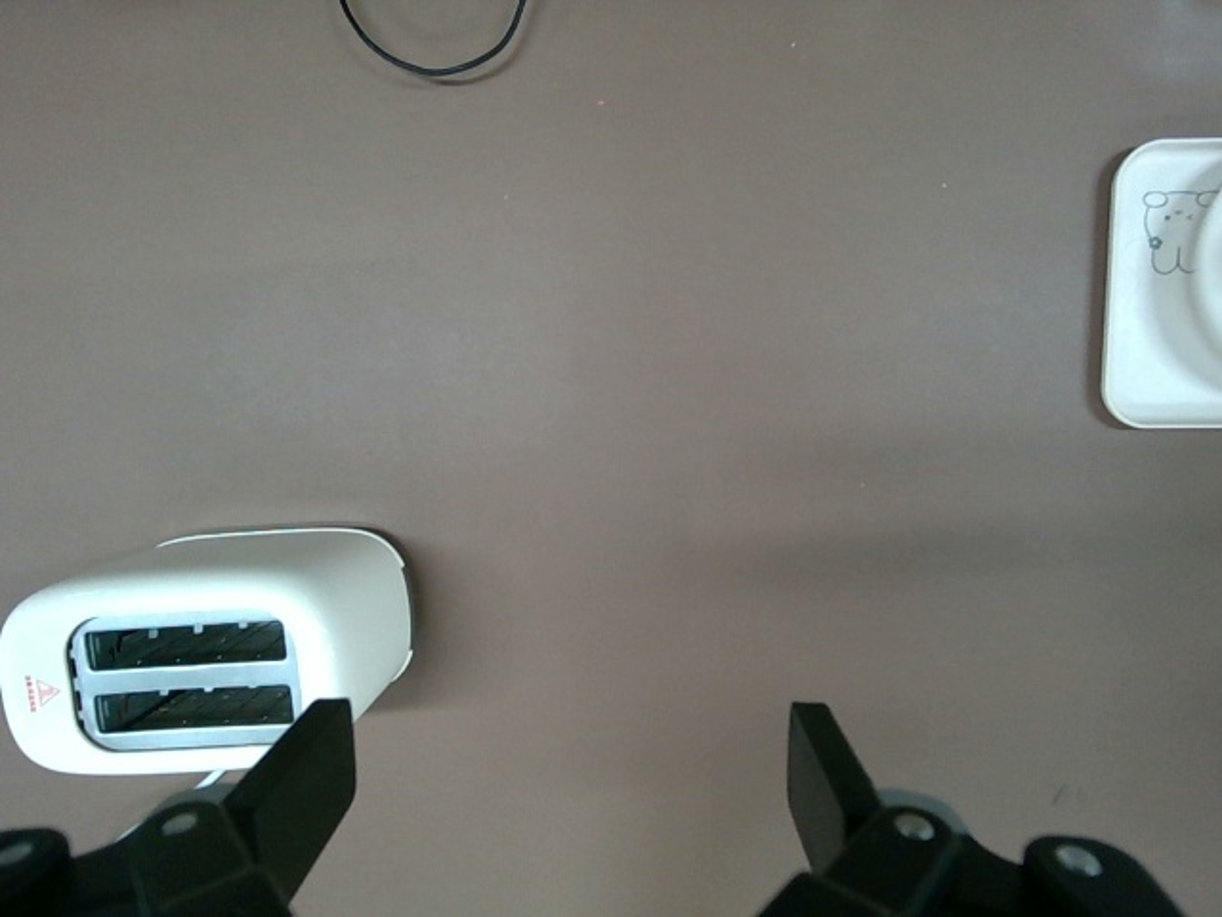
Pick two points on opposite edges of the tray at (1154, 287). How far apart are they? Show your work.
Real span ≈ 22.2 cm
Edge pixels: (1160, 140), (1160, 428)
Apparent span = 428 - 140 = 288 px
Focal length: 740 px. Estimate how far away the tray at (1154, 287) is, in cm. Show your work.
Distance from the camera = focal length * real span / apparent span = 740 * 22.2 / 288 = 57.0 cm
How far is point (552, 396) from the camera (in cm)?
60.3
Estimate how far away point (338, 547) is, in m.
0.567
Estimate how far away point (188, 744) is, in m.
0.480
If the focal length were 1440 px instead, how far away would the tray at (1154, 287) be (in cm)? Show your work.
Distance from the camera = focal length * real span / apparent span = 1440 * 22.2 / 288 = 111.0 cm
